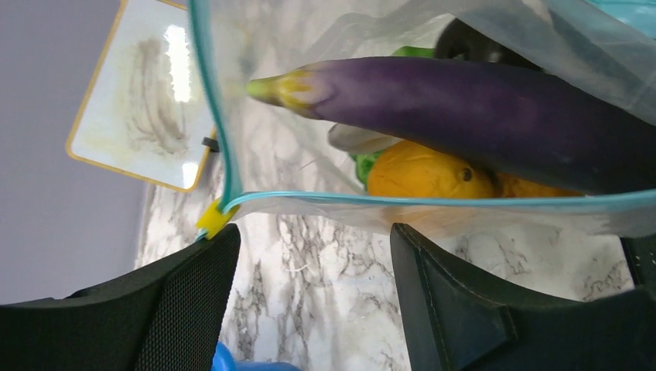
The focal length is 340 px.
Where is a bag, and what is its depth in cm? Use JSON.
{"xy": [312, 173], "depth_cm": 43.1}
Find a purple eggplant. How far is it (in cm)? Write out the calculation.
Position in the image: (495, 114)
Edge pixels: (447, 152), (473, 62)
Size in pixels = sqrt((473 - 447)^2 + (152 - 62)^2) = 94 px
Physical size ≈ 3.9 cm
Depth = focal length * physical size / size in pixels = 340 * 3.9 / 94 = 14.1 cm
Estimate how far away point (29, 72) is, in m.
0.590
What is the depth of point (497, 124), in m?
0.135
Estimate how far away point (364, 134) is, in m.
0.178
